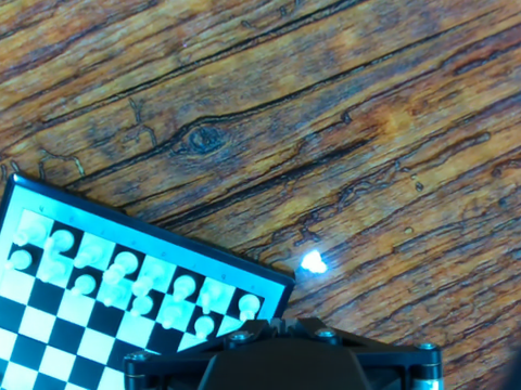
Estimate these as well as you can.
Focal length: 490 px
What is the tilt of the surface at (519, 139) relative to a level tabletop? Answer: 0 deg.
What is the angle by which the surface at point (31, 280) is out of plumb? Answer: 88 deg.
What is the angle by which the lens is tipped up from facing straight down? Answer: 9 deg.
